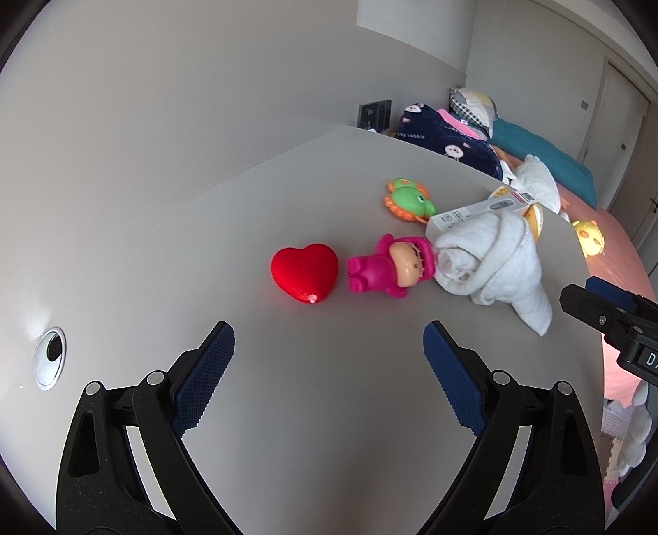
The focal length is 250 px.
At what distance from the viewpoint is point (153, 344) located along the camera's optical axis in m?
0.140

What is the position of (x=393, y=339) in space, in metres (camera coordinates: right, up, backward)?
(0.042, -0.052, -0.161)

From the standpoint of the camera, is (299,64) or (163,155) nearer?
(163,155)

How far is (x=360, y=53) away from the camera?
0.366m

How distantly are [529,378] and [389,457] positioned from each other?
12.5 centimetres

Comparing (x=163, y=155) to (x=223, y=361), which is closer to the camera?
(x=223, y=361)

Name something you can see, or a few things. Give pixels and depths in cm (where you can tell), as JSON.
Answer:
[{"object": "round grommet", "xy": [49, 357]}, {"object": "doll", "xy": [390, 265], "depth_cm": 16.5}, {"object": "towel", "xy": [492, 263], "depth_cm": 14.3}, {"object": "heart", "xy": [304, 272], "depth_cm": 16.6}, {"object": "green toy", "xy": [407, 198], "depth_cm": 23.1}]

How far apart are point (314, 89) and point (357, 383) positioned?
0.394 meters

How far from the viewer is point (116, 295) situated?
161 millimetres

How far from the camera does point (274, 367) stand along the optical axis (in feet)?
0.468

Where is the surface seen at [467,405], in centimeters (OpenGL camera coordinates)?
(4.6, -4.8, -6.6)

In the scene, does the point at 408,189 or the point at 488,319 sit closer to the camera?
the point at 488,319

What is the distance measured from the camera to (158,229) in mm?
220

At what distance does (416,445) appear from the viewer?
112 mm

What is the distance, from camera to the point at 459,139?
0.520 meters

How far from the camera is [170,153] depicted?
0.659 feet

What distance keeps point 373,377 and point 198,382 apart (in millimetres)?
104

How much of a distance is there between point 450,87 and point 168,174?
176.9cm
